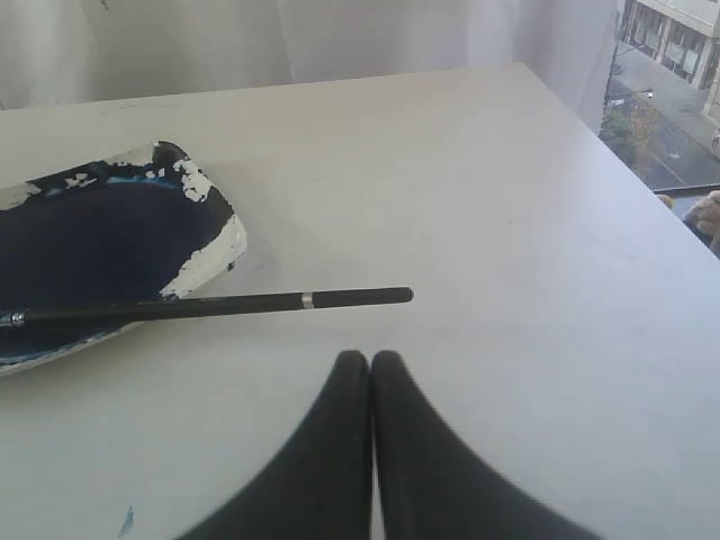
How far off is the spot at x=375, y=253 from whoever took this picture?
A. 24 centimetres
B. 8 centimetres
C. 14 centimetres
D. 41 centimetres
D.
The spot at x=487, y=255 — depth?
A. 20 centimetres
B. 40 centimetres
B.
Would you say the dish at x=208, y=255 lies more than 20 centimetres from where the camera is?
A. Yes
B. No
A.
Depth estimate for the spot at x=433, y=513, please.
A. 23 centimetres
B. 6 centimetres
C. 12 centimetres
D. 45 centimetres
B.
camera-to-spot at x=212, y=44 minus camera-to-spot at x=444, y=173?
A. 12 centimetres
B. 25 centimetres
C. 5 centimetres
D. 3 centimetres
B.
